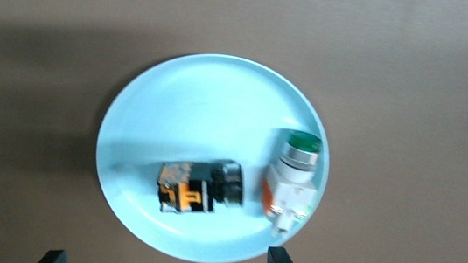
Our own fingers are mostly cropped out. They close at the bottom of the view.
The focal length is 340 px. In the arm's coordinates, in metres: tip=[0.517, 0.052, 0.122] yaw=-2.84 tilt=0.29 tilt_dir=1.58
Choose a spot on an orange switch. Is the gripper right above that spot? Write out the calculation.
Orange switch: pixel (192, 186)
Where the gripper would land: (190, 148)
Offset right in the picture ≈ 0.004 m
Offset up in the picture ≈ -0.016 m
Picture right, in the arm's axes = (cos(yaw), sin(yaw)) = (cos(-2.84), sin(-2.84)) = (-0.955, -0.297)
Picture up, in the arm's axes = (-sin(yaw), cos(yaw)) = (0.297, -0.955)
Move = offset right × picture right + offset up × picture up = 0.004 × (-0.955, -0.297) + (-0.016) × (0.297, -0.955) = (-0.009, 0.014) m
Goal = tip + move = (0.517, 0.052) + (-0.009, 0.014) = (0.508, 0.066) m
Distance to move = √((-0.009)² + 0.014²) = 0.017 m
Lined up (within 0.02 m)? 0.017 < 0.02, so yes
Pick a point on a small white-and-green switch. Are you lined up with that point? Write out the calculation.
Small white-and-green switch: pixel (293, 177)
Where the gripper would land: (190, 148)
Offset right in the picture ≈ 0.079 m
Offset up in the picture ≈ -0.010 m
Picture right, in the arm's axes = (cos(yaw), sin(yaw)) = (cos(-2.84), sin(-2.84)) = (-0.955, -0.297)
Picture up, in the arm's axes = (-sin(yaw), cos(yaw)) = (0.297, -0.955)
Move = offset right × picture right + offset up × picture up = 0.079 × (-0.955, -0.297) + (-0.010) × (0.297, -0.955) = (-0.078, -0.014) m
Goal = tip + move = (0.517, 0.052) + (-0.078, -0.014) = (0.439, 0.038) m
Distance to move = √((-0.078)² + (-0.014)²) = 0.079 m
Lined up (within 0.02 m)? 0.079 ≥ 0.02, so no
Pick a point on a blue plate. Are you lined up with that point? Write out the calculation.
Blue plate: pixel (197, 107)
Where the gripper would land: (190, 148)
Offset right in the picture ≈ 0.006 m
Offset up in the picture ≈ 0.036 m
Picture right, in the arm's axes = (cos(yaw), sin(yaw)) = (cos(-2.84), sin(-2.84)) = (-0.955, -0.297)
Picture up, in the arm's axes = (-sin(yaw), cos(yaw)) = (0.297, -0.955)
Move = offset right × picture right + offset up × picture up = 0.006 × (-0.955, -0.297) + 0.036 × (0.297, -0.955) = (0.005, -0.036) m
Goal = tip + move = (0.517, 0.052) + (0.005, -0.036) = (0.522, 0.016) m
Distance to move = √(0.005² + (-0.036)²) = 0.036 m
Lined up (within 0.02 m)? 0.036 ≥ 0.02, so no
